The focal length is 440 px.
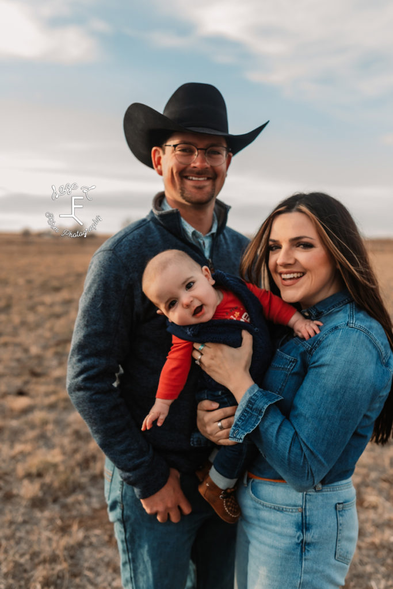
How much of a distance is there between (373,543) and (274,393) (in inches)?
115

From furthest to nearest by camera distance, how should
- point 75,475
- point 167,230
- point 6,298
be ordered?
point 6,298, point 75,475, point 167,230

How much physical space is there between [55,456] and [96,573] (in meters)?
1.81

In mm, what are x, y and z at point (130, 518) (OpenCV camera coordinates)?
(-361, 1223, 2418)

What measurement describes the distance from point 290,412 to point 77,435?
4459mm

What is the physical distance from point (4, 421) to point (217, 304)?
4989mm

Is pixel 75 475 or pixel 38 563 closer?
pixel 38 563

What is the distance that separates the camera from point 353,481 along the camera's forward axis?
4.73m

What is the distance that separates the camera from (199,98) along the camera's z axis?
266cm

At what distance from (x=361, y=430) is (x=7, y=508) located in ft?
12.3

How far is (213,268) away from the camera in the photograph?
2.56 meters

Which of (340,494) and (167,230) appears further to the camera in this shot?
(167,230)

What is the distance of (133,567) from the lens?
2.44 metres

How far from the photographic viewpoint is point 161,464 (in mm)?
2330

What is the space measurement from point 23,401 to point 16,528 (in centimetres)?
284

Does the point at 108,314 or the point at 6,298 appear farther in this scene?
the point at 6,298

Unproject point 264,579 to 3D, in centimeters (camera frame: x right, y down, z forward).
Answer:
(30, 125, 194)

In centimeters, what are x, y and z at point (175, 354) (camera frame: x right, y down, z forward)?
(-10, 29, 219)

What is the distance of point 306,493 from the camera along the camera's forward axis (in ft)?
6.24

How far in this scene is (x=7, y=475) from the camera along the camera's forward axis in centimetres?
481

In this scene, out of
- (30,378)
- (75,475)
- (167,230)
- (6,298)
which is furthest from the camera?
(6,298)

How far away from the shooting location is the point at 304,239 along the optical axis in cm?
201

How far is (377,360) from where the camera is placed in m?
1.80
